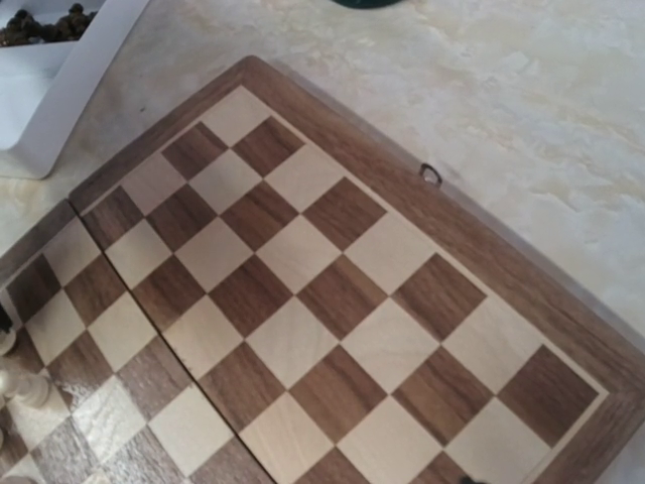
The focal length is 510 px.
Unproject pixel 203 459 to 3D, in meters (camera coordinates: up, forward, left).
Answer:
(-0.091, 0.204, 0.048)

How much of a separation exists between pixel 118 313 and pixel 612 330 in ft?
0.74

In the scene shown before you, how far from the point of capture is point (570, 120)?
0.28 meters

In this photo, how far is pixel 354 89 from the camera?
31.4 centimetres

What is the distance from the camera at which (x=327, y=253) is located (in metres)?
0.24

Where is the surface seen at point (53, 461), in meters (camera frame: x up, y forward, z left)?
(-0.102, 0.214, 0.123)

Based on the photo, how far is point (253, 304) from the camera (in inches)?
9.15

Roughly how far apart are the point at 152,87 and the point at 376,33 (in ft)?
0.53

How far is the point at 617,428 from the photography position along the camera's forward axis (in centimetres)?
17.9

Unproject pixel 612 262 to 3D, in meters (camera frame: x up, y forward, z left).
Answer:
(-0.010, 0.234, -0.146)

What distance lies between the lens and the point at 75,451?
21.5cm

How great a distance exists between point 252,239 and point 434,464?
0.431ft

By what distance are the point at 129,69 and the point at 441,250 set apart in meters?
0.28

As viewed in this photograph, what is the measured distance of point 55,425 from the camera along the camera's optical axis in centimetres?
22.2

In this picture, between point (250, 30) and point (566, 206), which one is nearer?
point (566, 206)

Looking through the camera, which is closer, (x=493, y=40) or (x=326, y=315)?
(x=326, y=315)

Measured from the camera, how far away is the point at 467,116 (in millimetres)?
289

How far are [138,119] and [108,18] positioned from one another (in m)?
0.10

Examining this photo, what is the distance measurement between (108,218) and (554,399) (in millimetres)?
237

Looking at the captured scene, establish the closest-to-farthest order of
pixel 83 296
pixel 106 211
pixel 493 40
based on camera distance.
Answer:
pixel 83 296, pixel 106 211, pixel 493 40

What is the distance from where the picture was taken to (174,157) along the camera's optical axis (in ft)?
0.92

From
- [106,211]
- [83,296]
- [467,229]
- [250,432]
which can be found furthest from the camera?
[106,211]

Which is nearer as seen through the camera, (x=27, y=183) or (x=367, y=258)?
(x=367, y=258)
